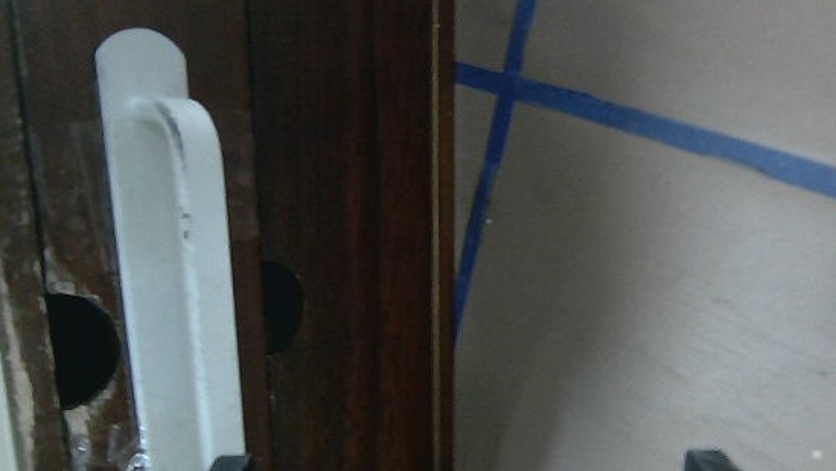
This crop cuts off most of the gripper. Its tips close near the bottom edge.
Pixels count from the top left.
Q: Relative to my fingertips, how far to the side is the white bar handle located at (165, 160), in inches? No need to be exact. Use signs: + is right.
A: -4
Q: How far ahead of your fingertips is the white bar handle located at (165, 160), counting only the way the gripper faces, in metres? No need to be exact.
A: 0.08
